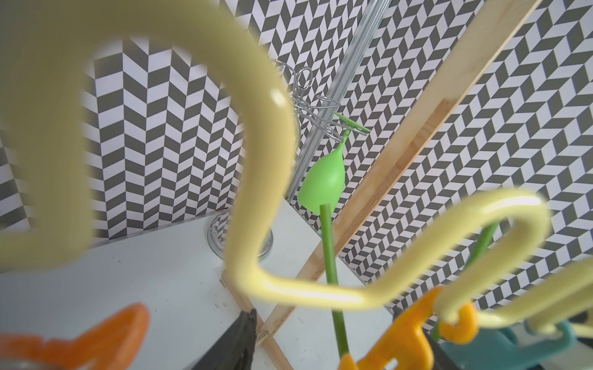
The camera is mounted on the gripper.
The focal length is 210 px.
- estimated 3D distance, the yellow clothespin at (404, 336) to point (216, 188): 19.1 in
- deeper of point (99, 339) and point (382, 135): point (382, 135)
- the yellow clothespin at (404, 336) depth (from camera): 2.9 in
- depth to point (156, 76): 10.7 in
